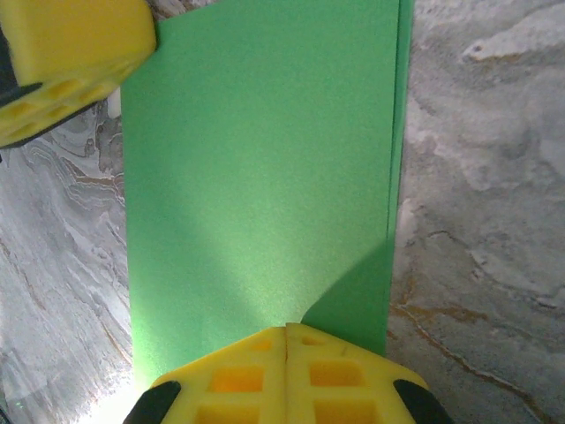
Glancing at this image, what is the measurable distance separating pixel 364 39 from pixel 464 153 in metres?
0.03

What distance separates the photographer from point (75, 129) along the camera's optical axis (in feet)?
0.48

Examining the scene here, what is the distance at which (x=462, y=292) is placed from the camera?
0.07 metres

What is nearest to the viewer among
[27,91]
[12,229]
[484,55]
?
[484,55]

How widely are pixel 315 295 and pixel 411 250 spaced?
0.03m

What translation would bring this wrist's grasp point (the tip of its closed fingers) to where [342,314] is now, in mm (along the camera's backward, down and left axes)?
(10, -11, -13)

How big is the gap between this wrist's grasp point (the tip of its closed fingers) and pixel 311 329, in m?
0.01

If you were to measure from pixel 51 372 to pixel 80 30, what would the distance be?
0.23 m

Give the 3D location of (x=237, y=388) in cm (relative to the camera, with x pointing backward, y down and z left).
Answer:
(-7.2, 3.7, 1.0)

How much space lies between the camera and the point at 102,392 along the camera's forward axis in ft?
0.60

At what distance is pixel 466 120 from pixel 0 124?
0.11 metres

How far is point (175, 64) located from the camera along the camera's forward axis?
100mm

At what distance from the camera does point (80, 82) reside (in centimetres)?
9.5

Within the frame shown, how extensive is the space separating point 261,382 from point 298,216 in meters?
0.04

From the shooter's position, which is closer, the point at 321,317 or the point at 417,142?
the point at 417,142

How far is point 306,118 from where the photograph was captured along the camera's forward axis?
79 millimetres

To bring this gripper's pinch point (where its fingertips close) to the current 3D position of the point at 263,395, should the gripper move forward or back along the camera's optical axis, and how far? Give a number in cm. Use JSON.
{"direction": "back", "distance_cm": 3.4}

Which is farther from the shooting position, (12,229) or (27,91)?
(12,229)

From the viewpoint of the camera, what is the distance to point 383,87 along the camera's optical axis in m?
0.07

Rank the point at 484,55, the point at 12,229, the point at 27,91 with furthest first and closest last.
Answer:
the point at 12,229, the point at 27,91, the point at 484,55

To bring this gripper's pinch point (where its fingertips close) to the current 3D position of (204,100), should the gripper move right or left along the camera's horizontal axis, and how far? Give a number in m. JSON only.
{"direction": "left", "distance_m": 0.023}

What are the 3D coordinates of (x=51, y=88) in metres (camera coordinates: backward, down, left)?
(-0.089, -0.032, 0.061)

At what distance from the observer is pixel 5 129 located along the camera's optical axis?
9.8 cm

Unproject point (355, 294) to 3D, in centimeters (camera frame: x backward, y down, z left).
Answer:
(-8.0, 1.9, -1.7)

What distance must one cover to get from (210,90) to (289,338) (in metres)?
0.07

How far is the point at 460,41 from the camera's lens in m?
0.06

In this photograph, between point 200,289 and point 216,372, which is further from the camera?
point 200,289
